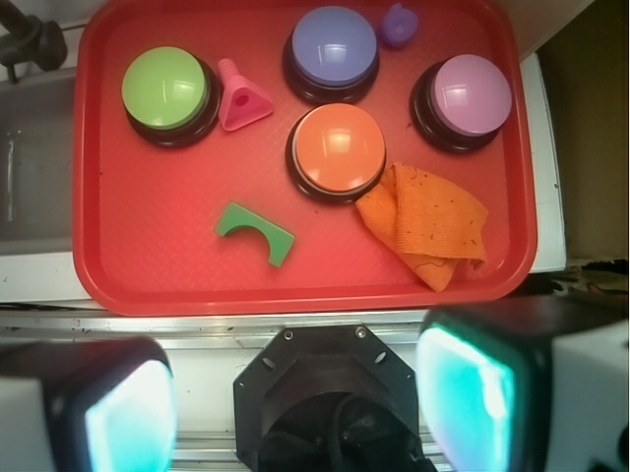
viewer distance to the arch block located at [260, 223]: 259 mm
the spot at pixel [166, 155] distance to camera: 286 mm
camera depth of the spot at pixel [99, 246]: 285 mm
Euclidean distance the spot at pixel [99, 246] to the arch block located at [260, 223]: 152 mm
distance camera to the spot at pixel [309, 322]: 279 mm
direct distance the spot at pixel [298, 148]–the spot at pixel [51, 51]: 255 mm
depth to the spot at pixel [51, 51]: 277 mm
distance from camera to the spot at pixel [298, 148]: 258 mm
